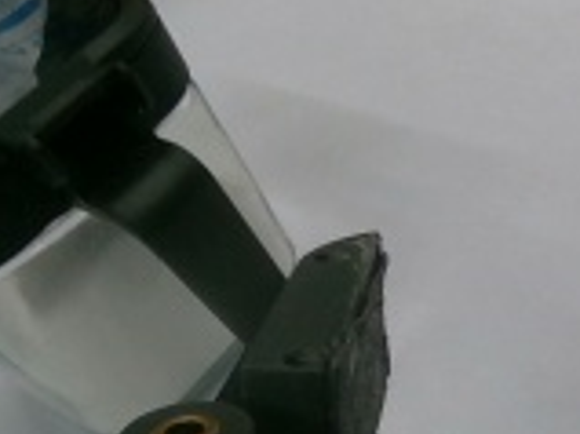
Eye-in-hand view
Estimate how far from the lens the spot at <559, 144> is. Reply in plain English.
Looking through the camera, the spot at <559, 144> is about 226 mm away.

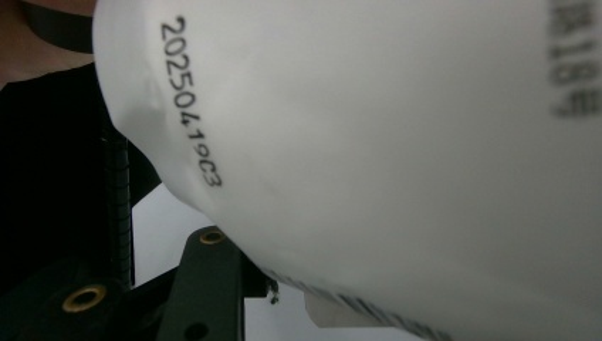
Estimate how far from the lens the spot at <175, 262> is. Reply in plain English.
Looking through the camera, the spot at <175, 262> is about 274 mm away.

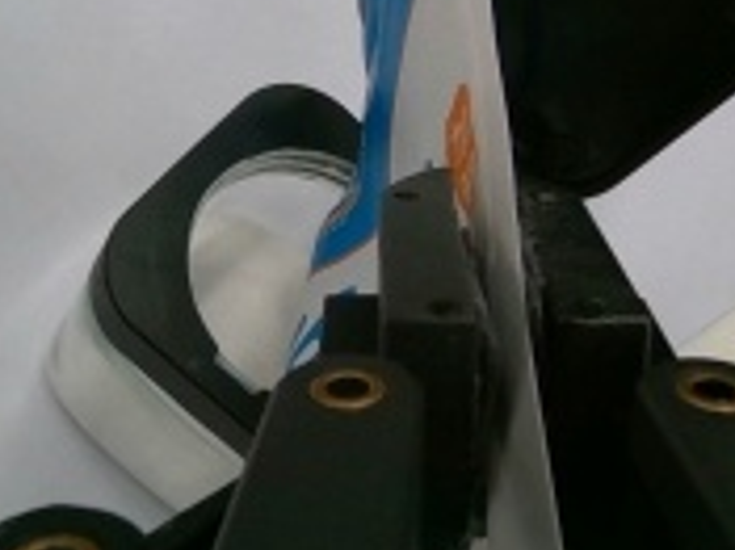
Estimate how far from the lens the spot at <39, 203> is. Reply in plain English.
Looking through the camera, the spot at <39, 203> is about 254 mm away.

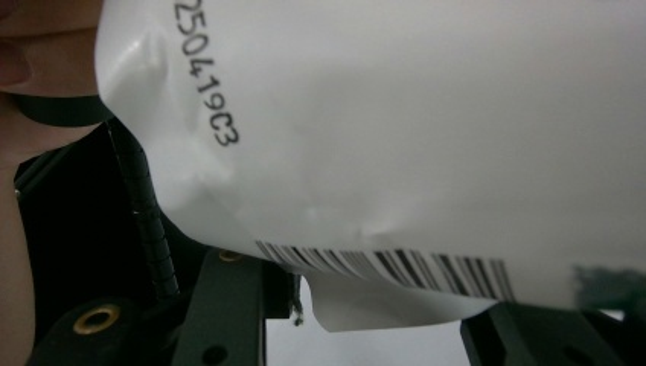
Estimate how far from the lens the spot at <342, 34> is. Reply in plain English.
Looking through the camera, the spot at <342, 34> is about 41 mm away.

